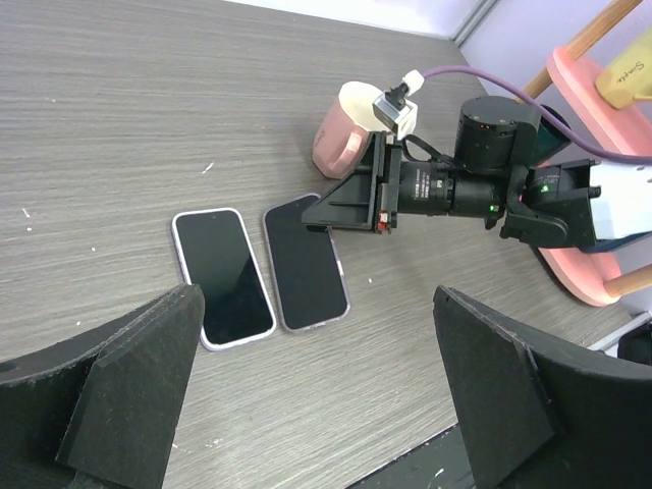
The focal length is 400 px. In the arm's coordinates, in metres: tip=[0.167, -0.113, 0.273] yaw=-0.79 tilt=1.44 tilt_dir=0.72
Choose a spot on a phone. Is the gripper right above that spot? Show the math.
Phone: at (211, 239)
Going straight down, the gripper lands at: (201, 408)
Error right in the image: about -0.016 m, ignoring height (the point only appears right of the landing spot because of the viewpoint)
Error up in the image: about 0.163 m
Image right, in the arm's axes = (cos(yaw), sin(yaw)) = (cos(-0.79), sin(-0.79)) = (0.704, -0.710)
Image up, in the arm's axes = (-sin(yaw), cos(yaw)) = (0.710, 0.704)
Move = error right * image right + error up * image up = -0.016 * (0.704, -0.710) + 0.163 * (0.710, 0.704) = (0.104, 0.126) m
Goal = tip + move = (0.167, -0.113) + (0.104, 0.126) = (0.271, 0.013) m
Distance to move = sqrt(0.104^2 + 0.126^2) = 0.163 m
Lined up (within 0.02 m)? 0.163 >= 0.02, so no
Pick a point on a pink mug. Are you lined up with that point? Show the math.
Pink mug: at (342, 134)
Going straight down, the gripper lands at: (201, 408)
Error right in the image: about 0.105 m
Error up in the image: about 0.296 m
Image right, in the arm's axes = (cos(yaw), sin(yaw)) = (cos(-0.79), sin(-0.79)) = (0.704, -0.710)
Image up, in the arm's axes = (-sin(yaw), cos(yaw)) = (0.710, 0.704)
Move = error right * image right + error up * image up = 0.105 * (0.704, -0.710) + 0.296 * (0.710, 0.704) = (0.284, 0.134) m
Goal = tip + move = (0.167, -0.113) + (0.284, 0.134) = (0.451, 0.021) m
Distance to move = sqrt(0.284^2 + 0.134^2) = 0.314 m
Lined up (within 0.02 m)? 0.314 >= 0.02, so no
